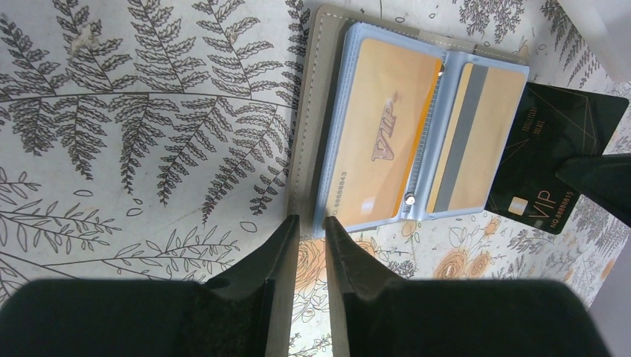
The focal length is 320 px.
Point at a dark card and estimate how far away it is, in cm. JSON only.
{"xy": [566, 122], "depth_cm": 18.5}
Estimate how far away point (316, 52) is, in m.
0.128
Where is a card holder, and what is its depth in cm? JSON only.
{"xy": [417, 111], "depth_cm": 15.5}
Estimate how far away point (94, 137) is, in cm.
10.2
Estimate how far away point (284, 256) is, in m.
0.097
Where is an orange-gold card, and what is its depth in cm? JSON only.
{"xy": [395, 79], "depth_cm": 13.9}
